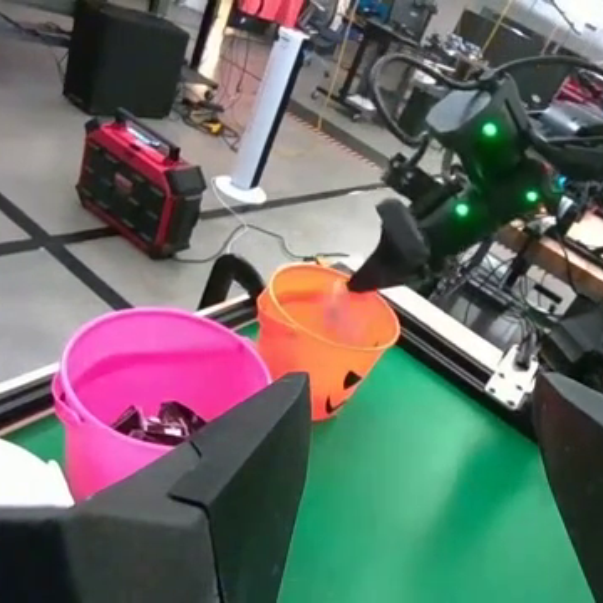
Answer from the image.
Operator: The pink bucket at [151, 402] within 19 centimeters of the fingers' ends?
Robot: No
